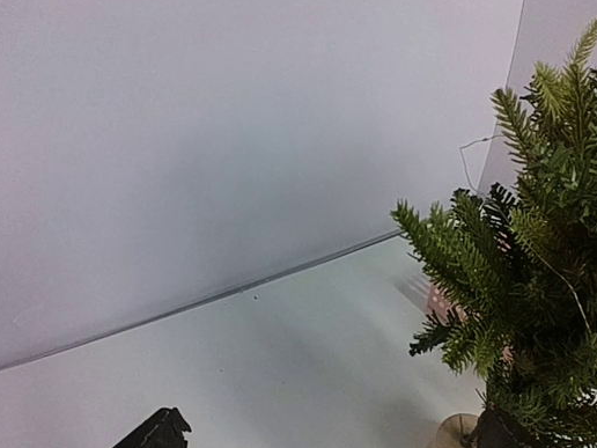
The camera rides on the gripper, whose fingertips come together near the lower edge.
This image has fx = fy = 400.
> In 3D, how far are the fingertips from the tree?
about 15.5 centimetres
